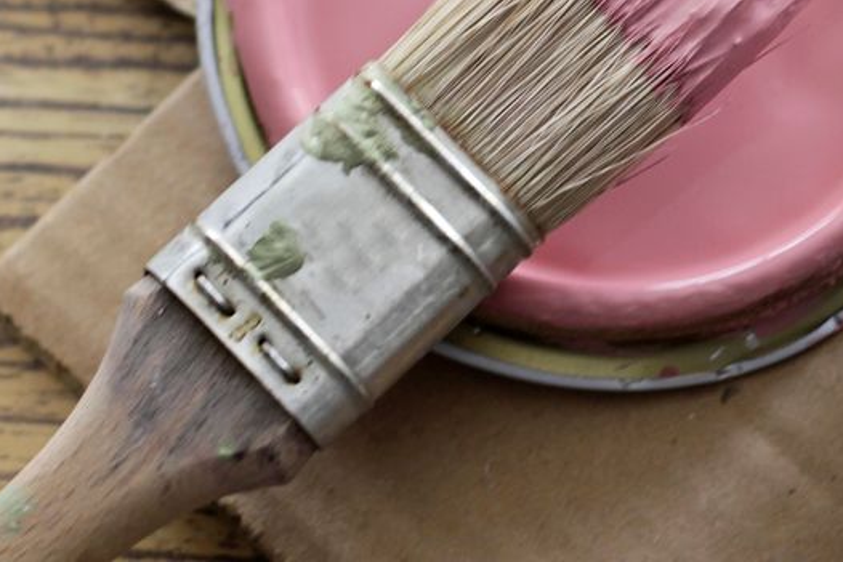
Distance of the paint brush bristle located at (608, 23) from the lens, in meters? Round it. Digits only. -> 0.39
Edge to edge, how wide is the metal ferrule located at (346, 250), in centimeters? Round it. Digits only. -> 3
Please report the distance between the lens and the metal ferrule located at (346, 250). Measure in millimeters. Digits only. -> 382
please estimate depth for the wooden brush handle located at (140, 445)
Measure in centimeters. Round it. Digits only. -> 38
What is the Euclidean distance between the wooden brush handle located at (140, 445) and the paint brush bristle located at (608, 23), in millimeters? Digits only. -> 77
